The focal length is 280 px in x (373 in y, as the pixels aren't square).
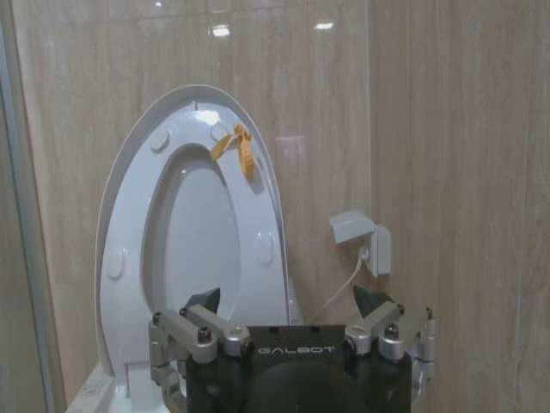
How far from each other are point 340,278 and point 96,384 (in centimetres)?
69.6

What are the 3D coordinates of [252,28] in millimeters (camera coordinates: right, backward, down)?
(-78, -854, -419)

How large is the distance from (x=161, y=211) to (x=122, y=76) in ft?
1.52

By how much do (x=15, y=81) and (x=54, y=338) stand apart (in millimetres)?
608

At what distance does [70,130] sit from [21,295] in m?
0.41

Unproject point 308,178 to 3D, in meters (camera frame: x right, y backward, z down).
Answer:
(0.099, -0.904, -0.078)

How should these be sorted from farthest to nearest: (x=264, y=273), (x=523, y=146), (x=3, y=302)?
(x=3, y=302) → (x=264, y=273) → (x=523, y=146)

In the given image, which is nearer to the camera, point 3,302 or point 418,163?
point 418,163

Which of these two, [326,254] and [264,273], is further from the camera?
[326,254]

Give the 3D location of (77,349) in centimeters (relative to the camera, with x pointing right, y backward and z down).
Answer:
(-64.4, -89.1, 33.6)

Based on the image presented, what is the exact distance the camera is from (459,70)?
0.48 metres

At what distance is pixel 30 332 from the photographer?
868mm

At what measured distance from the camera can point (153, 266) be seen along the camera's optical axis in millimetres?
582

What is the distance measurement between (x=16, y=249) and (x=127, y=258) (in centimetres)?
56.8

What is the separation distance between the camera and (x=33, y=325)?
87.4 cm

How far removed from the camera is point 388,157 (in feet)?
2.51

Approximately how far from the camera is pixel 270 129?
2.906 feet

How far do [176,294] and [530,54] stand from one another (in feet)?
2.19

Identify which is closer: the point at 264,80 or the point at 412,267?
the point at 412,267

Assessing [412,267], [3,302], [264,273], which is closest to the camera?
[264,273]

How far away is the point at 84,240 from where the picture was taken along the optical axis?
87.7 centimetres

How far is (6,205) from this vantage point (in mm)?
823

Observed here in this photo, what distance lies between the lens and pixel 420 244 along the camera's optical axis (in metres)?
0.62
